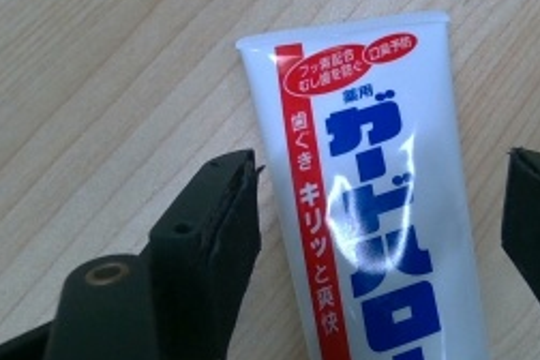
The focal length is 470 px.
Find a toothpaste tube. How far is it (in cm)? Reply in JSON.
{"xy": [348, 80], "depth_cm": 12.5}
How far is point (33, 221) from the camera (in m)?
0.136
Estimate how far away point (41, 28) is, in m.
0.140
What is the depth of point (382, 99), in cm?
12.4
